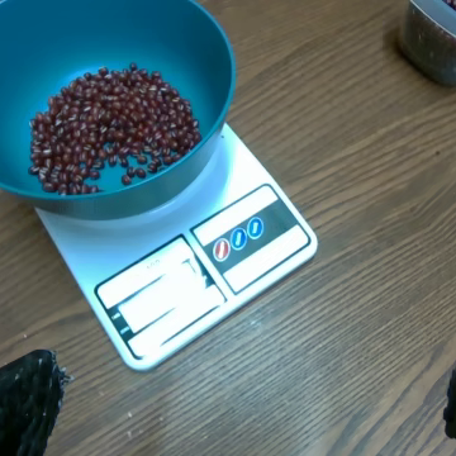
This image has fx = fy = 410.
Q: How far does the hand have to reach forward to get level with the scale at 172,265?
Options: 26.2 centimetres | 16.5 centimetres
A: 16.5 centimetres
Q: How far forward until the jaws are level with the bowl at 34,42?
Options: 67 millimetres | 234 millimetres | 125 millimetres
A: 234 millimetres
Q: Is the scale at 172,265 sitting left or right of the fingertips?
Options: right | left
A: left
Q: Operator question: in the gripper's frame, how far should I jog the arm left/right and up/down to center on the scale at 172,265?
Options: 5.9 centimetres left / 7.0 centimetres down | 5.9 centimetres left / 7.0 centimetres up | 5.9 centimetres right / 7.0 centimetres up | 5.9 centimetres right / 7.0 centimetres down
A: 5.9 centimetres left / 7.0 centimetres down
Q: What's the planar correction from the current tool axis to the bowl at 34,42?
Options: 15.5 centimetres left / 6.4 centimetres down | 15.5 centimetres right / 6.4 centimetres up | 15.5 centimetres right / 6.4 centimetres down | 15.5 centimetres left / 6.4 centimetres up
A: 15.5 centimetres left / 6.4 centimetres up
